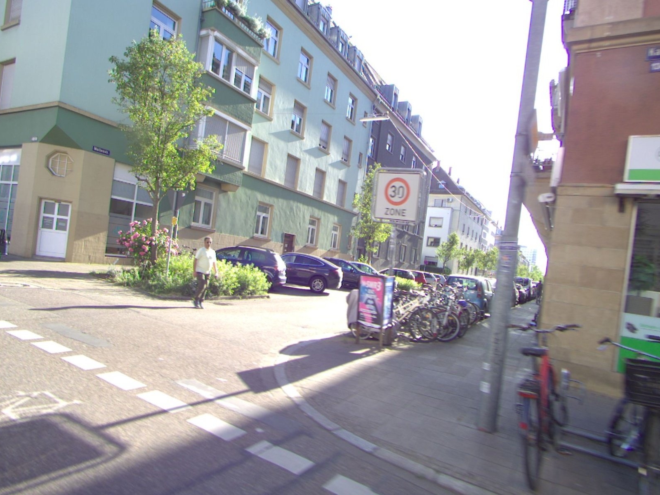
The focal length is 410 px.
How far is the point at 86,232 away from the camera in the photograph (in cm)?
1470

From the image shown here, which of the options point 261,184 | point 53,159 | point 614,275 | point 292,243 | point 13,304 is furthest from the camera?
point 292,243

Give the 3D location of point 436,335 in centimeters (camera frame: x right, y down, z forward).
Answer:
(219, 175, 842)

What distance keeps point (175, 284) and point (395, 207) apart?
6785 mm

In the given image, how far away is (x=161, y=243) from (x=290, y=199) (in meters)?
12.9

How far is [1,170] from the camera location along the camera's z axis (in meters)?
15.8

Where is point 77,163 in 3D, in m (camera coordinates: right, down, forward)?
(-9.09, -2.90, 14.36)

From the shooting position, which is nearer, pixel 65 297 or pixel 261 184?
pixel 65 297

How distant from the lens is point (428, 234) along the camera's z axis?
2669 inches

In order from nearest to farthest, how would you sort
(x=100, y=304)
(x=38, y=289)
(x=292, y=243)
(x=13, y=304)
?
1. (x=13, y=304)
2. (x=100, y=304)
3. (x=38, y=289)
4. (x=292, y=243)

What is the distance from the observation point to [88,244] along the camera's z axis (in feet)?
48.6

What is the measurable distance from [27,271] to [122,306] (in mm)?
5518

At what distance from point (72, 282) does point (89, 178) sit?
584 cm

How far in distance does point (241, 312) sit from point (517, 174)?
7408 millimetres

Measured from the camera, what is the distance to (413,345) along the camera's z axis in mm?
7874

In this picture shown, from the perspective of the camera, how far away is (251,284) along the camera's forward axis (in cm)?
1327

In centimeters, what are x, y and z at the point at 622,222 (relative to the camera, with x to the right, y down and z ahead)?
(405, -34, 584)

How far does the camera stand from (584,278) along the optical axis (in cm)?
601

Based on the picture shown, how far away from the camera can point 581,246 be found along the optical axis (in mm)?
6068

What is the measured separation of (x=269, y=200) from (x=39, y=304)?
1741cm

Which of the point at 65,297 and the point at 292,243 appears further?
the point at 292,243

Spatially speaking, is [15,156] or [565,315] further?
[15,156]

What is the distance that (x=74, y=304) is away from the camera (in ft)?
24.4
